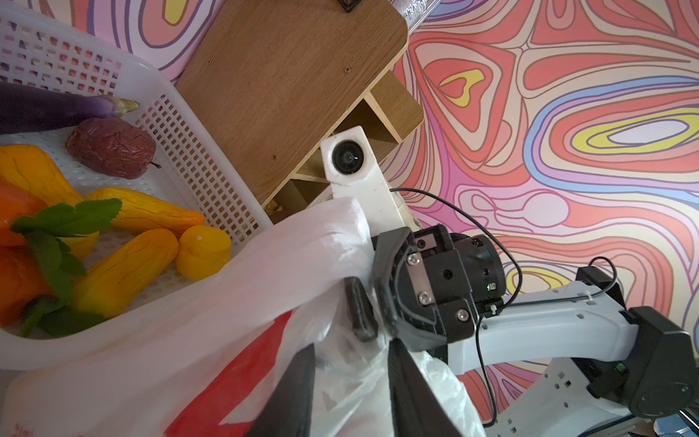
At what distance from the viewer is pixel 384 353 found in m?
0.095

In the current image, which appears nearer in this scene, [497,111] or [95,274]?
[95,274]

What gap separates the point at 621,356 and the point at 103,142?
605mm

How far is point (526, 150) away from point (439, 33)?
376 millimetres

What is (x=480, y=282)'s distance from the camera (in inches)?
8.58

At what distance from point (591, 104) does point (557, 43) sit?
0.513ft

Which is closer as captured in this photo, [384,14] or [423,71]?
[384,14]

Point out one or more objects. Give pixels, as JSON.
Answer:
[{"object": "eggplant", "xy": [49, 109]}]

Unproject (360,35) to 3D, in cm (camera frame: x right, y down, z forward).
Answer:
(1.1, -21.4, 31.1)

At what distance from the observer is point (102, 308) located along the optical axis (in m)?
0.208

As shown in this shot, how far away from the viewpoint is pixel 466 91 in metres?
0.653

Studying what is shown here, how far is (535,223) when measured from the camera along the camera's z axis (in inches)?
24.10

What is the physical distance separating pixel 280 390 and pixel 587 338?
31.8cm

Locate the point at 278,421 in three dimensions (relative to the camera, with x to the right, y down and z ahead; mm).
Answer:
(-18, 47, 59)

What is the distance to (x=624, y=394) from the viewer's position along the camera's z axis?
0.249 meters

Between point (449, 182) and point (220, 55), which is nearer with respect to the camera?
point (220, 55)

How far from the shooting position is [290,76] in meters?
0.348

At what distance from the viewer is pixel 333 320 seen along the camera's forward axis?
9.3 centimetres
